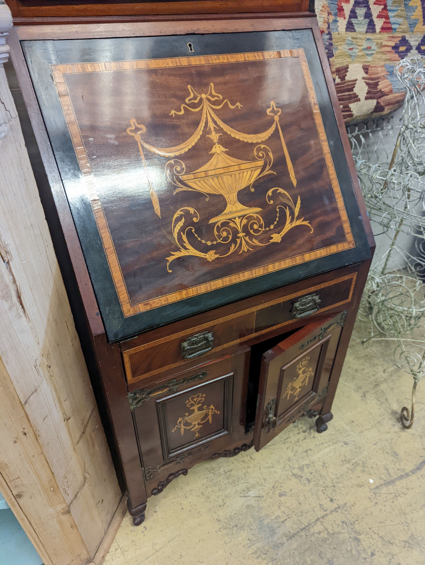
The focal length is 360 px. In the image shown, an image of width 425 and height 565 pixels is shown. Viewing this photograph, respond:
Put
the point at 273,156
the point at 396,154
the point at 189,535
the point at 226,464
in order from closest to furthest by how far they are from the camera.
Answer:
the point at 273,156 < the point at 189,535 < the point at 226,464 < the point at 396,154

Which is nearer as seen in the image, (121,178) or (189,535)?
(121,178)

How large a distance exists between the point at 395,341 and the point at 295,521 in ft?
4.25

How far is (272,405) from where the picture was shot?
1.27 metres

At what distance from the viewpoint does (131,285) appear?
2.98 ft

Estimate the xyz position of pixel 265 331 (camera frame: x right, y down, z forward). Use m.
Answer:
(0.18, 0.16, 1.17)

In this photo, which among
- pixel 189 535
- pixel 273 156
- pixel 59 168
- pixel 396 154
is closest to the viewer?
pixel 59 168

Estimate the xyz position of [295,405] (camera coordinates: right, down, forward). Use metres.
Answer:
(0.33, 0.50, 1.44)

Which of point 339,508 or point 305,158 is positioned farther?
point 339,508

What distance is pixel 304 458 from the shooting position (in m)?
1.61

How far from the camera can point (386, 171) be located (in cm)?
175

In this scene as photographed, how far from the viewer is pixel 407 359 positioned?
1.69 metres

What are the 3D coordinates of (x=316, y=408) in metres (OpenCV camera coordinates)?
(0.47, 0.57, 1.61)

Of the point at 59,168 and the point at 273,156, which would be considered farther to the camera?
the point at 273,156

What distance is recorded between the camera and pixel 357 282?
1.27 meters

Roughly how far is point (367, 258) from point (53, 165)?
997 mm

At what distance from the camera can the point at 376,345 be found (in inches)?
87.2

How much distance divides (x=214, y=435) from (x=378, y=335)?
142 centimetres

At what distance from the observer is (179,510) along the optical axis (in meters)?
1.43

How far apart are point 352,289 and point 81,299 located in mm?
963

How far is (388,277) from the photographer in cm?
216

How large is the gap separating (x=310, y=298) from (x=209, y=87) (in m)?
0.72

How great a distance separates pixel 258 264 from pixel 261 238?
83 mm
